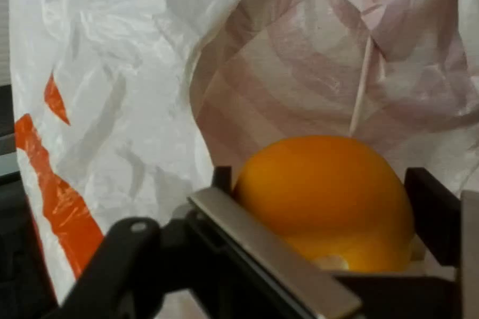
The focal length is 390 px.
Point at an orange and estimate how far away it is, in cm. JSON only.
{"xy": [320, 187], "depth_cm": 12.6}
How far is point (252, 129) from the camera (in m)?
0.27
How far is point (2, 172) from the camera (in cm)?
203.7
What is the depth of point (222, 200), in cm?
11.7
